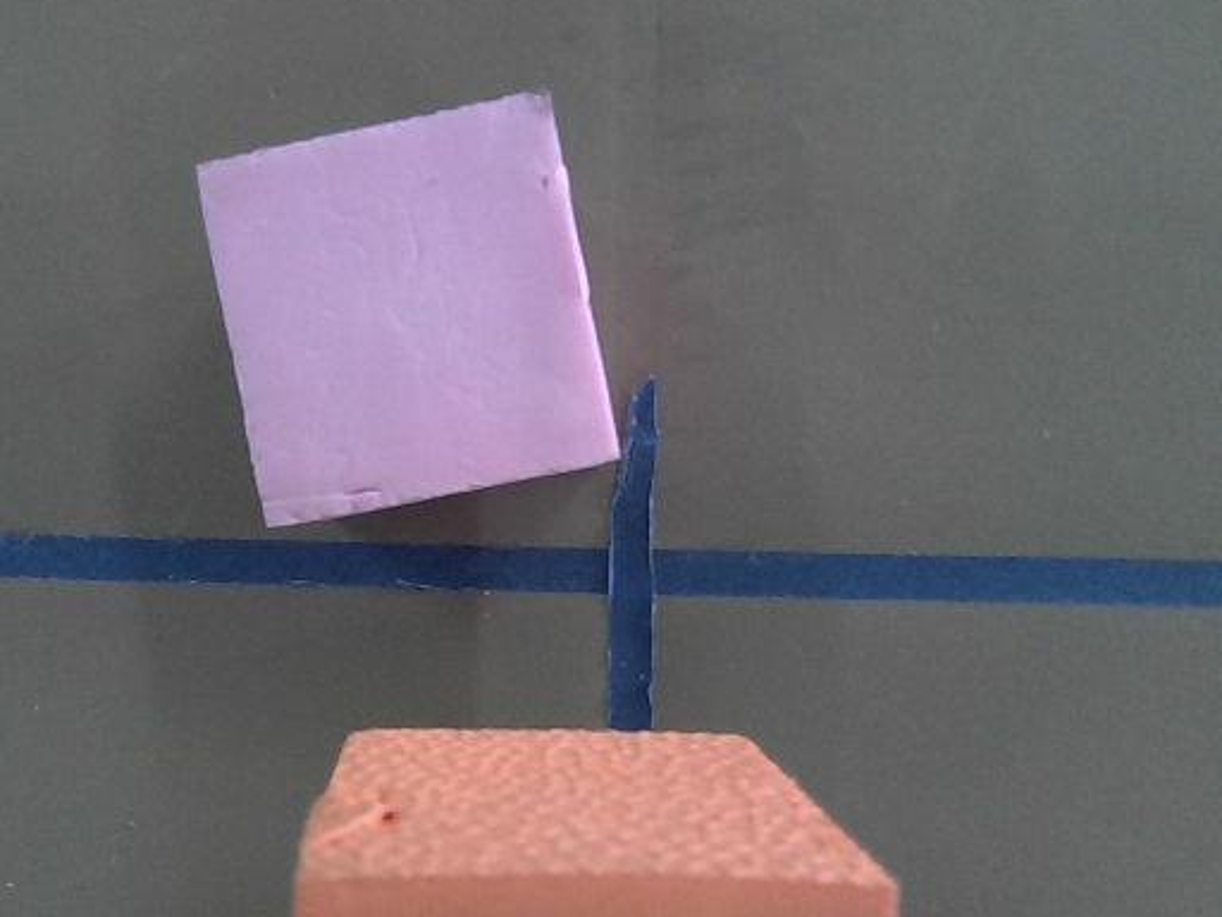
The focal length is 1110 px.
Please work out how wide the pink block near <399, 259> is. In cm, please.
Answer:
roughly 5 cm
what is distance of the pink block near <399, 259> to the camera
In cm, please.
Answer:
roughly 16 cm
